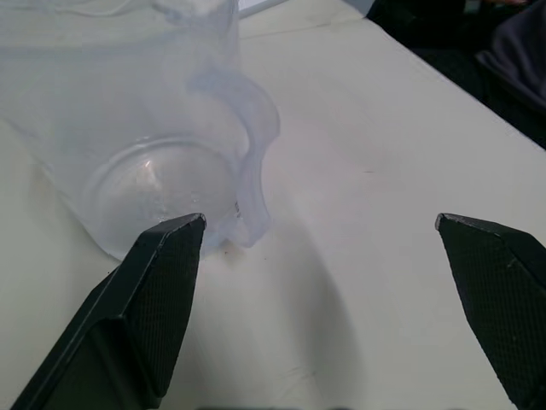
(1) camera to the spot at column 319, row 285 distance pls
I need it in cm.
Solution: It's 15.8 centimeters away.
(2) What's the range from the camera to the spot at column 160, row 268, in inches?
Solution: Estimated at 2.7 inches.
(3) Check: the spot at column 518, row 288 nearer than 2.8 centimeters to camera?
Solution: No.
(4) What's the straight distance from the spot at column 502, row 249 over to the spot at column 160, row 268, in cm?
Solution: Roughly 7.3 centimeters.
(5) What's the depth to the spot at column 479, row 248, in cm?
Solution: It's about 8.0 centimeters away.
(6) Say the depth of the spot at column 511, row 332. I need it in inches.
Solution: About 2.7 inches.
